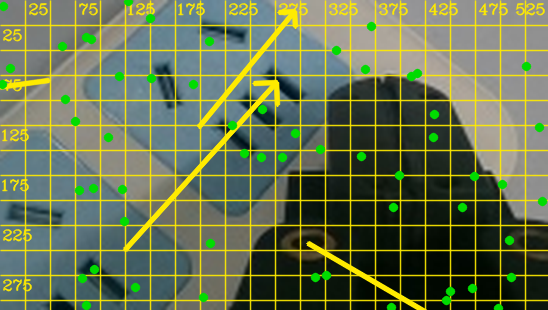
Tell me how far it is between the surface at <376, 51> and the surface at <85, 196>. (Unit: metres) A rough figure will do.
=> 0.05 meters
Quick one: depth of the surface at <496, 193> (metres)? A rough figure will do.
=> 0.09 meters
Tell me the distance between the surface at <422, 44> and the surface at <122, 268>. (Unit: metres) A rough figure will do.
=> 0.06 meters
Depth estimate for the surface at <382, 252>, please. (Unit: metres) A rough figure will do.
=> 0.08 meters
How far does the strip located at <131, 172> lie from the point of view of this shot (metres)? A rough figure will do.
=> 0.11 meters
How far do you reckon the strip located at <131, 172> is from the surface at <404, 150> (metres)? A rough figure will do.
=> 0.04 meters
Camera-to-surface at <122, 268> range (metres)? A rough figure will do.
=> 0.10 meters
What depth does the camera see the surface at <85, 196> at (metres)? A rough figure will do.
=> 0.11 meters
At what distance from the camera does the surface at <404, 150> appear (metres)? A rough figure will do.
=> 0.08 meters
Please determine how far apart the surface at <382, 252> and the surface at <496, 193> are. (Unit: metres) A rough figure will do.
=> 0.02 meters
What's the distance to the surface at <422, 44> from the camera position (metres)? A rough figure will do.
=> 0.12 meters
